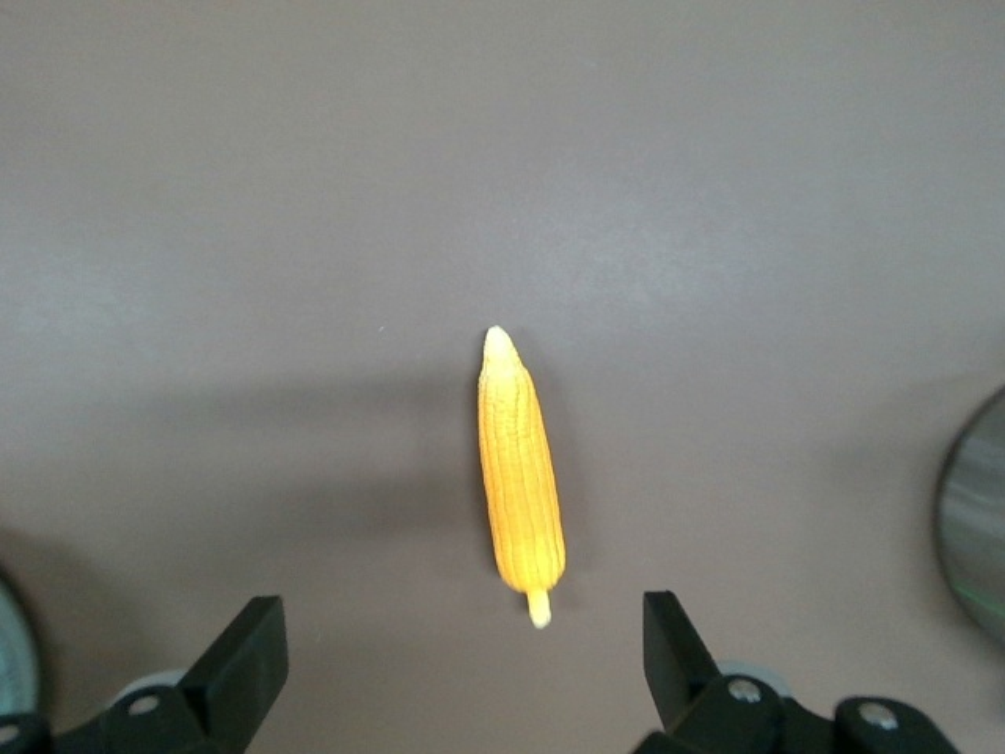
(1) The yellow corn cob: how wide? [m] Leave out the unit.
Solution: 0.048
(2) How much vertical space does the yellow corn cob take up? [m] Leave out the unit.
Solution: 0.040
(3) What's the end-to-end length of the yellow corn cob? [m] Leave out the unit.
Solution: 0.216
